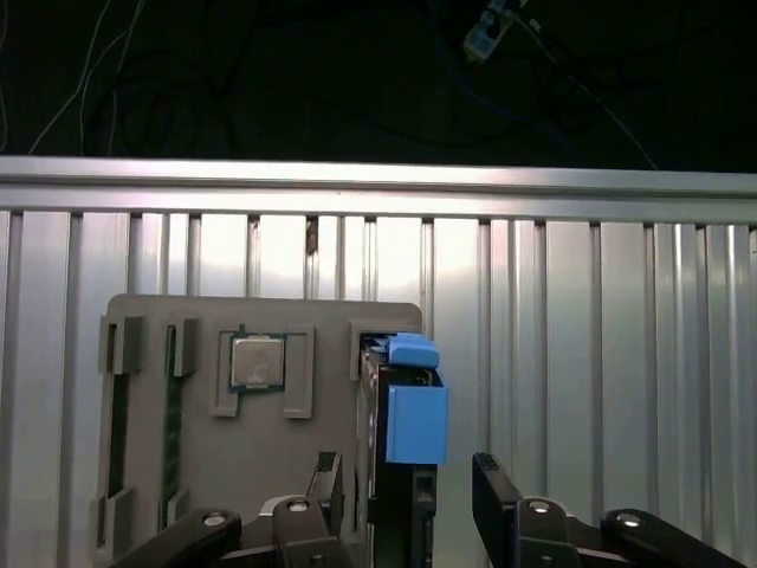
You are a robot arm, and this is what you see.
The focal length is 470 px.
> how far and which way, in camera directions (left/right, up/down, forward/back), is the grey fixture tray at pixel (321, 318) from the processor chip at pixel (256, 362)?
Right 4.0 cm; up 2.7 cm; forward 1.2 cm.
> Looking at this image, is the processor chip at pixel (256, 362) too wide for a gripper whose fingers open to 7 cm?
No.
